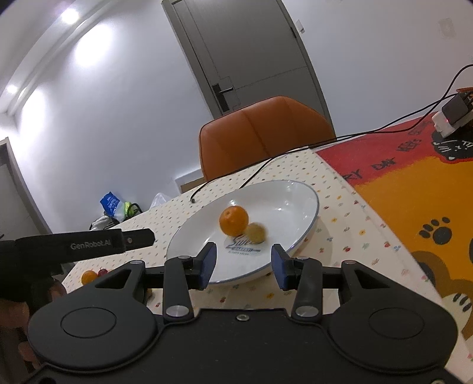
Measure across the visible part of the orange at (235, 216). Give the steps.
Physical span ~ 4.4 cm
Opposite edges: (225, 233), (242, 207)
Span in the image = sqrt((242 - 225)**2 + (233 - 207)**2) = 31 px
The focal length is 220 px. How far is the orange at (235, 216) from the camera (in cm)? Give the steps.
Depth = focal length * physical span / span in the image = 220 * 4.4 / 31 = 31.2 cm
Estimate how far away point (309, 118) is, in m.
0.714
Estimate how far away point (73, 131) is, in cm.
165.7
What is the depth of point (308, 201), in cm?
26.8
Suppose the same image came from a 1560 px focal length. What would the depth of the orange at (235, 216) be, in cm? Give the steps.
Depth = focal length * physical span / span in the image = 1560 * 4.4 / 31 = 221.4 cm
